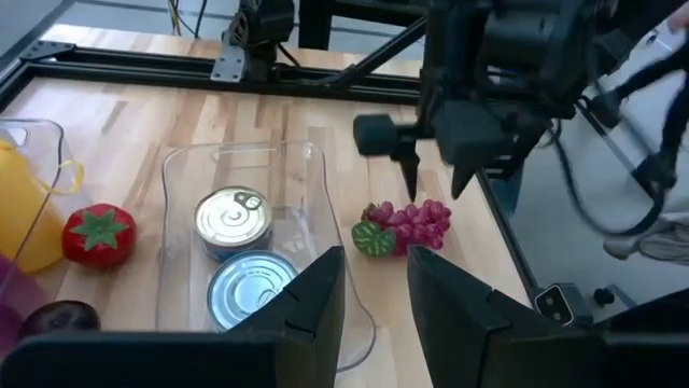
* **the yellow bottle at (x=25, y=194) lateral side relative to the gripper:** left
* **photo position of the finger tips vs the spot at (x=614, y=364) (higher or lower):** higher
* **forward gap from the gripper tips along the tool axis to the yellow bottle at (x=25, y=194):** 20 centimeters
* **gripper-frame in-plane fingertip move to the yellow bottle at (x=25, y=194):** 30 centimeters to the left, then 5 centimeters down
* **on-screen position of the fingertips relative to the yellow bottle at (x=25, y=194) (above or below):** below
